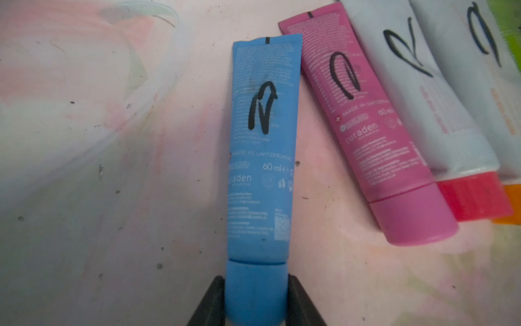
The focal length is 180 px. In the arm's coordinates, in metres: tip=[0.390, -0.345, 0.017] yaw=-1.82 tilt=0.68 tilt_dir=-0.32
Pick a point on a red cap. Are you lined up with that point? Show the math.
Red cap: pixel (467, 195)
Where the gripper would land if it went straight down: (255, 277)
Gap right in the image ~ 0.098 m
Gap up in the image ~ 0.038 m
Image right, in the arm's axes = (cos(yaw), sin(yaw)) = (cos(-1.82), sin(-1.82)) = (-0.247, -0.969)
Image up, in the arm's axes = (-sin(yaw), cos(yaw)) = (0.969, -0.247)
Move = gap right * image right + gap up * image up = 0.098 * (-0.247, -0.969) + 0.038 * (0.969, -0.247) = (0.013, -0.104) m
New position = tip + move = (0.390, -0.345) + (0.013, -0.104) = (0.403, -0.449) m
Distance to move = sqrt(0.013**2 + (-0.104)**2) = 0.105 m
Lined up (within 0.02 m)? 0.105 >= 0.02, so no
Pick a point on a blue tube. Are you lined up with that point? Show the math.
Blue tube: pixel (266, 58)
Where the gripper would land if it went straight down: (255, 277)
Gap right in the image ~ 0.006 m
Gap up in the image ~ 0.108 m
Image right, in the arm's axes = (cos(yaw), sin(yaw)) = (cos(-1.82), sin(-1.82)) = (-0.247, -0.969)
Image up, in the arm's axes = (-sin(yaw), cos(yaw)) = (0.969, -0.247)
Move = gap right * image right + gap up * image up = 0.006 * (-0.247, -0.969) + 0.108 * (0.969, -0.247) = (0.103, -0.032) m
New position = tip + move = (0.390, -0.345) + (0.103, -0.032) = (0.493, -0.377) m
Distance to move = sqrt(0.103**2 + (-0.032)**2) = 0.108 m
Lined up (within 0.02 m)? 0.108 >= 0.02, so no
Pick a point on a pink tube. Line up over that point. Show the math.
Pink tube: pixel (415, 218)
Where the gripper would land if it went straight down: (255, 277)
Gap right in the image ~ 0.068 m
Gap up in the image ~ 0.029 m
Image right, in the arm's axes = (cos(yaw), sin(yaw)) = (cos(-1.82), sin(-1.82)) = (-0.247, -0.969)
Image up, in the arm's axes = (-sin(yaw), cos(yaw)) = (0.969, -0.247)
Move = gap right * image right + gap up * image up = 0.068 * (-0.247, -0.969) + 0.029 * (0.969, -0.247) = (0.011, -0.073) m
New position = tip + move = (0.390, -0.345) + (0.011, -0.073) = (0.401, -0.418) m
Distance to move = sqrt(0.011**2 + (-0.073)**2) = 0.074 m
Lined up already (within 0.02 m)? 0.074 >= 0.02, so no
